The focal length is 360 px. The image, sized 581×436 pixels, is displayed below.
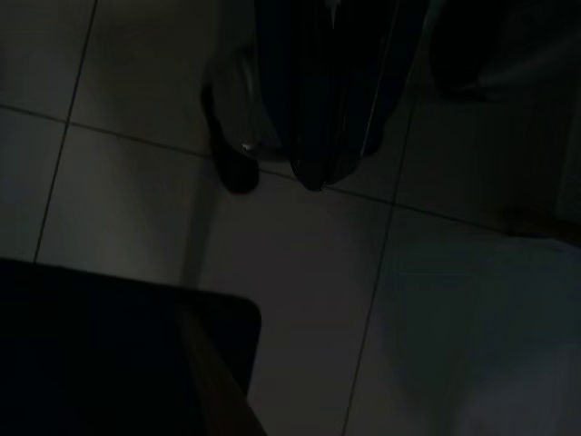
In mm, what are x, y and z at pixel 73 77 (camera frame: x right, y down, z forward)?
(-348, -239, 575)

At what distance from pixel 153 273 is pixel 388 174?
1.515 feet

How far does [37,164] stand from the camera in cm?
57.4

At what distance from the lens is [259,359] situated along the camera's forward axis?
25.94 inches

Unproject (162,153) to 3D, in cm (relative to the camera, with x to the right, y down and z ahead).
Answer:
(-21.3, -12.2, 60.3)

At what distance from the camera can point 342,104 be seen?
0.073m

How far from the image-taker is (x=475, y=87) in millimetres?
323

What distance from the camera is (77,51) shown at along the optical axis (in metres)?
0.573

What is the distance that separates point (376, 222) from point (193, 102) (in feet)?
1.286

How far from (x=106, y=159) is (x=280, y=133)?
0.590m

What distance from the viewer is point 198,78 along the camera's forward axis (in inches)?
23.88

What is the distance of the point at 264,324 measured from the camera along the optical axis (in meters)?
0.655

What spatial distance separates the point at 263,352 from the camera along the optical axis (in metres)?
0.659

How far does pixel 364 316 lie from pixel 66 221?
551 millimetres

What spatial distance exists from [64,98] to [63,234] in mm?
221

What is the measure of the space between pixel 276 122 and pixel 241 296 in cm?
58.3

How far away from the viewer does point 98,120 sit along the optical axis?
1.915 ft

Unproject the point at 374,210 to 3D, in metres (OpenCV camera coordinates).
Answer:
(0.160, -0.029, 0.678)
